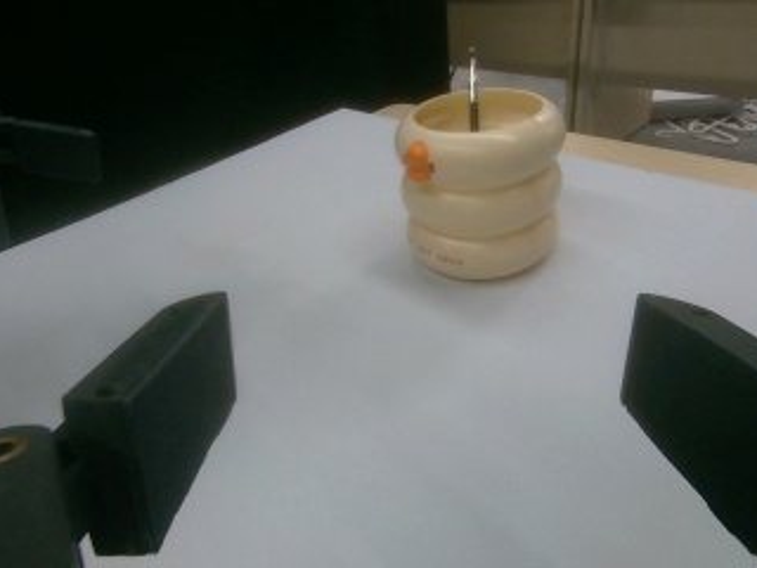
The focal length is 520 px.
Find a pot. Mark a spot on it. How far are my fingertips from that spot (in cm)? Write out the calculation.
Where the fingertips would meet: at (420, 314), depth ~ 11.2 cm
Pot: at (483, 183), depth ~ 29.1 cm
Ahead = object depth - fingertip depth = 29.1 - 11.2 = 17.9 cm
Right of the fingertips ~ 5.0 cm
Down from the fingertips ~ -6.3 cm
Total distance = sqrt(ahead**2 + right**2 + down**2) = sqrt(17.9**2 + 5.0**2 + (-6.3)**2) = 19.6 cm
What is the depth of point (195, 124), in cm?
91.8
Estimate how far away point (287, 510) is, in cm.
22.6
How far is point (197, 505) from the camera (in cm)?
23.5
